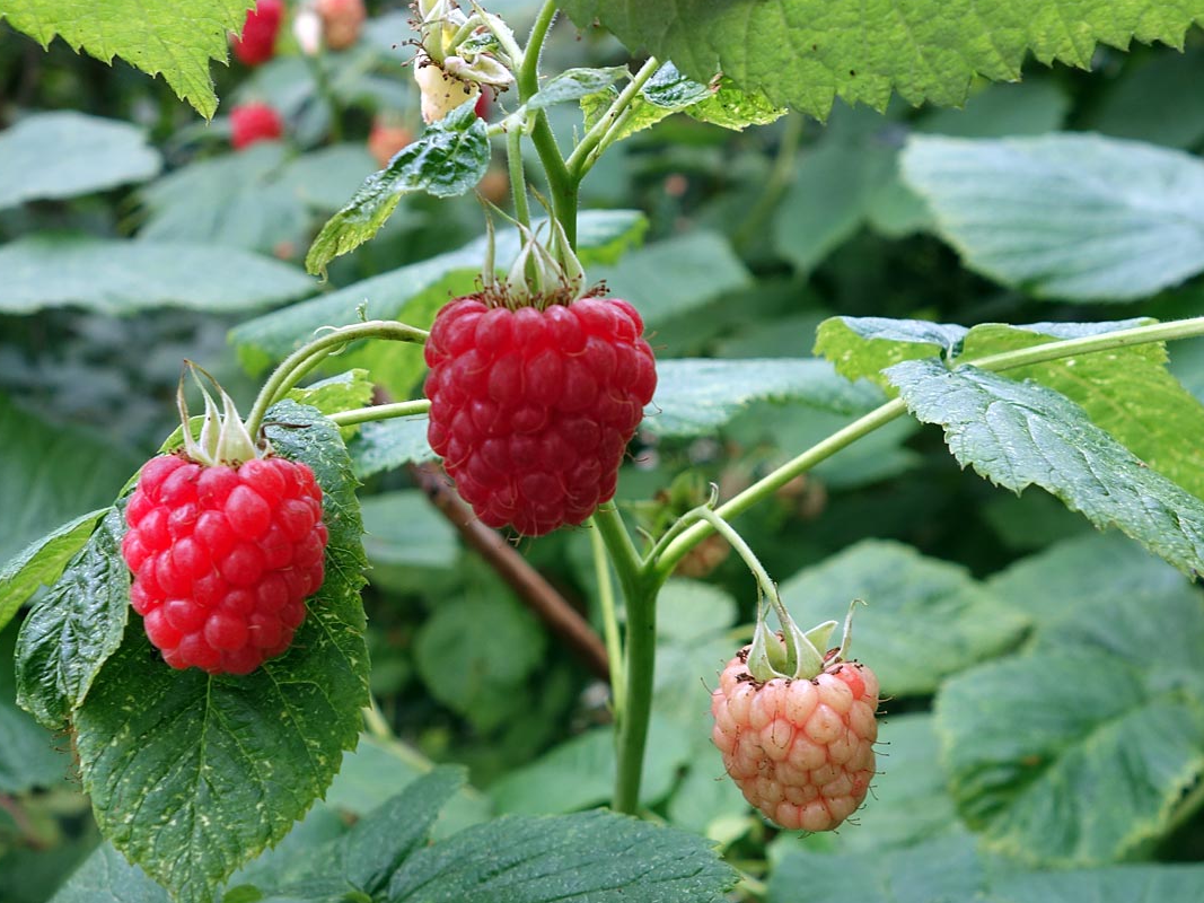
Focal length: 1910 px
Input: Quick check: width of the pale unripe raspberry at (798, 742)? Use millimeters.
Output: 16 mm.
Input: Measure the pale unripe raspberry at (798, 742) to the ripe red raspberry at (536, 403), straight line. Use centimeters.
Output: 4.2 cm.
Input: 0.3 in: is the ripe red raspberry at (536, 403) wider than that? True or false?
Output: True.
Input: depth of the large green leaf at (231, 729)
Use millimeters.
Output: 166 mm.
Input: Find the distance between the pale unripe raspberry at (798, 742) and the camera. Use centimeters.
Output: 17.5 cm.
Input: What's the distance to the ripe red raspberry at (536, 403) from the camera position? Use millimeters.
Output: 163 mm.
